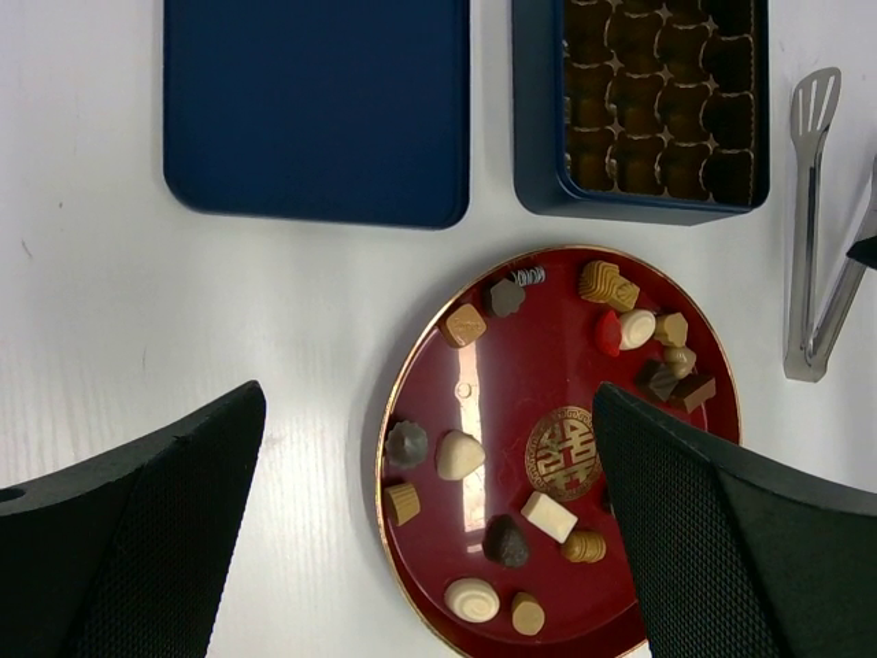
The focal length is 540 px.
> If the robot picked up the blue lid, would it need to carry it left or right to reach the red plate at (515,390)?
Right.
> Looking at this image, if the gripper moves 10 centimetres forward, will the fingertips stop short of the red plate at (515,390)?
Yes.
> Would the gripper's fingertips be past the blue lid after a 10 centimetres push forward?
No.
